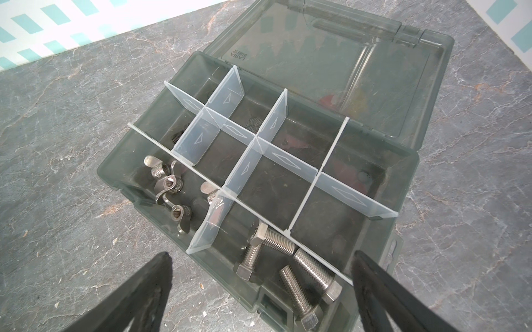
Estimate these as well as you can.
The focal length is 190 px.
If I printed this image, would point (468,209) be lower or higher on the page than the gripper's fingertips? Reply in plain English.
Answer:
Point (468,209) is higher in the image.
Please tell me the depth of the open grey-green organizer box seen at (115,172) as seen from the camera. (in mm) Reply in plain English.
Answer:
Measured from the camera, the open grey-green organizer box seen at (115,172) is 234mm away.
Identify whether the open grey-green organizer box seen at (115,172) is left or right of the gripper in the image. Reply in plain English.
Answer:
To bring the tool in line with the open grey-green organizer box seen at (115,172), nudge it left.
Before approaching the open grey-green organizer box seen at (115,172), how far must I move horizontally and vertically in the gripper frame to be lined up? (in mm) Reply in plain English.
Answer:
The alignment correction needed for the open grey-green organizer box seen at (115,172) in the gripper's own frame is 182mm to the left and 32mm down.
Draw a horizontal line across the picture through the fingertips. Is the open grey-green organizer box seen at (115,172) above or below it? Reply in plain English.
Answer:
In the picture, the open grey-green organizer box seen at (115,172) is above the fingertips.
